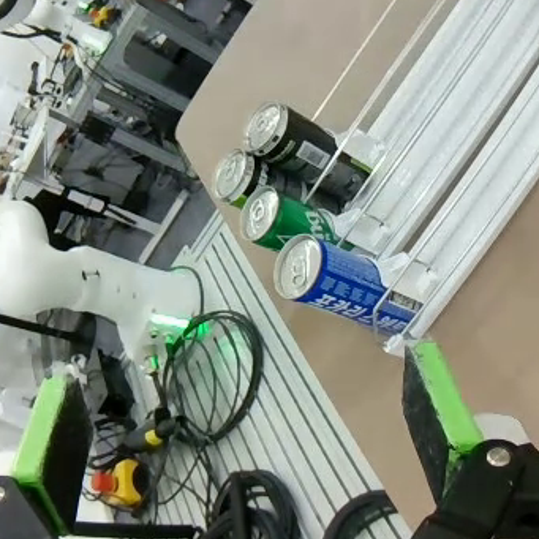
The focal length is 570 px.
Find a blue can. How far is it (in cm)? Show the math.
Position in the image: (321, 275)
Edges: (337, 313), (359, 254)
Span in pixels = √((359 − 337)² + (313 − 254)²) = 63 px
Actual span ≈ 5.0 cm
Distance = focal length × actual span / span in pixels = 570 × 5.0 / 63 = 45.2 cm
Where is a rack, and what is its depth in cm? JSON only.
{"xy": [462, 125], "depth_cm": 53.6}
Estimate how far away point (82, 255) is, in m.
0.943
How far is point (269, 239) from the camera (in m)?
0.488
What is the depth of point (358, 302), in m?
0.445
